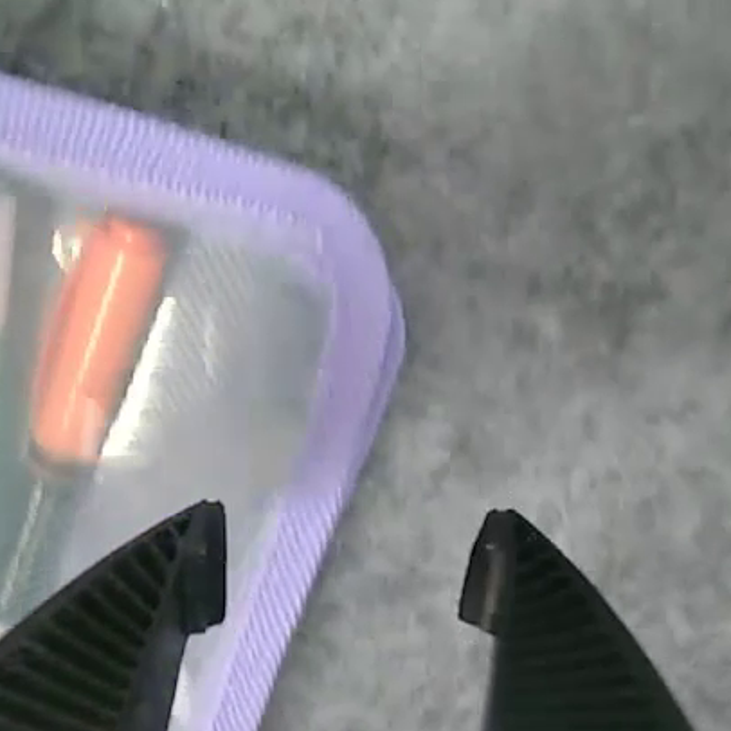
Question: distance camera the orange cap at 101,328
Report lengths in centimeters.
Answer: Approx. 14.7 centimeters.

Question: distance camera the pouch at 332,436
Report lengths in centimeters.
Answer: Approx. 15.8 centimeters.

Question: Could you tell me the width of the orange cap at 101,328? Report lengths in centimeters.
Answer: Approx. 1.7 centimeters.

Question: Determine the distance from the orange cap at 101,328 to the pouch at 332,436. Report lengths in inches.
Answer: Approx. 1.9 inches.

